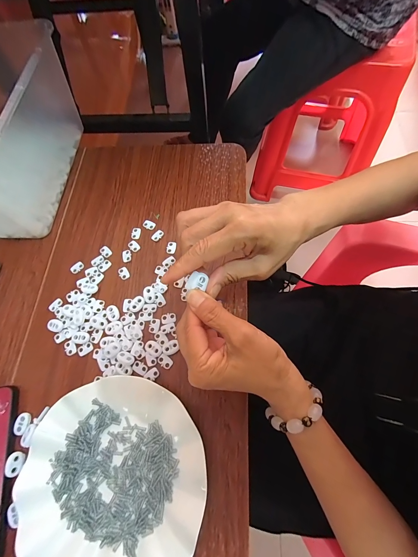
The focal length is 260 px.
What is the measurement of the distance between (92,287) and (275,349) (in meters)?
0.262

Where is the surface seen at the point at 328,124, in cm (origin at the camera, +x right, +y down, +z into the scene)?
(50.7, -65.7, 109.8)

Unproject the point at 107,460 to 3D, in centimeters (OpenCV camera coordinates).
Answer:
(-10.8, 19.4, 27.5)

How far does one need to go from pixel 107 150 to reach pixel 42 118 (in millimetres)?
134

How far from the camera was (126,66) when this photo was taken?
1228mm

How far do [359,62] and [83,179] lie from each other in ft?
2.211

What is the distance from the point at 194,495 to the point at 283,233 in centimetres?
26.0

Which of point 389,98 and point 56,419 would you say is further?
point 389,98

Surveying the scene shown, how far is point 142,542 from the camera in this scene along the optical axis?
24.3 centimetres

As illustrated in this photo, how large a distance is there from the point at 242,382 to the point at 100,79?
1.448 meters

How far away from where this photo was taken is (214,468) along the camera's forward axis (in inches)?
10.58

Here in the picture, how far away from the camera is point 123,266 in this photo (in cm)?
36.8

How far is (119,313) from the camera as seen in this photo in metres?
0.341

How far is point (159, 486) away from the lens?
26.0 cm

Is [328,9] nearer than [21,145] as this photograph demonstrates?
No

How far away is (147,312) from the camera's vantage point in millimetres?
338

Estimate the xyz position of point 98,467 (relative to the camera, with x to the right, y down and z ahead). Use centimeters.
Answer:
(-11.7, 20.0, 27.3)

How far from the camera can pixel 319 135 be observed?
3.705 ft

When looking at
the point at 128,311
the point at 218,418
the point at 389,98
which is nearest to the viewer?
the point at 218,418

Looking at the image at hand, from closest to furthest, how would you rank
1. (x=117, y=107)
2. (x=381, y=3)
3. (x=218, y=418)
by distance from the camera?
(x=218, y=418), (x=381, y=3), (x=117, y=107)

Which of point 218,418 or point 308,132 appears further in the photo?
point 308,132

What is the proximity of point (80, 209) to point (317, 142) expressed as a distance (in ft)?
3.658

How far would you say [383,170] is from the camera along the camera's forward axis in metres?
0.305
